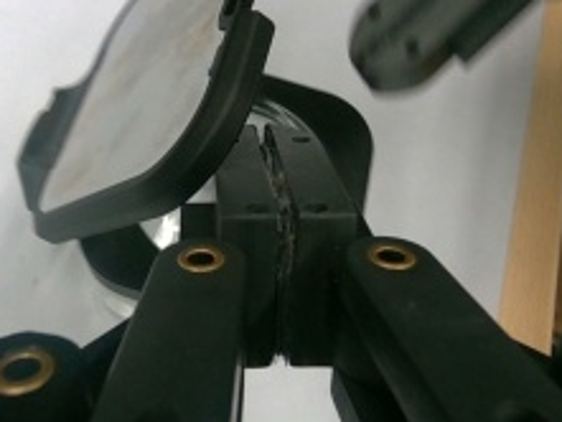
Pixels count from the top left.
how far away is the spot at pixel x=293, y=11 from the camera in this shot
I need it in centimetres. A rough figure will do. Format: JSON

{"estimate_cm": 29}

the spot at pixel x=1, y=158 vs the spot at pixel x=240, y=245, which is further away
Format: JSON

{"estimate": "spot at pixel x=1, y=158"}

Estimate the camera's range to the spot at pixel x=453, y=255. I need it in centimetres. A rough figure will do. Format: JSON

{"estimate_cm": 25}

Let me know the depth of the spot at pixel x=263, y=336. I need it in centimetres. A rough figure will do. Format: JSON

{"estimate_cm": 9}

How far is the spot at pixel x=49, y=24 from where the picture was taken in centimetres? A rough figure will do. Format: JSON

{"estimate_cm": 25}

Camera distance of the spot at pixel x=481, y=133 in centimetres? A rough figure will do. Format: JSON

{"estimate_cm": 28}

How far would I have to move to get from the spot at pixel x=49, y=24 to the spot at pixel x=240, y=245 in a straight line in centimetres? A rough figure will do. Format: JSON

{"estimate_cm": 22}

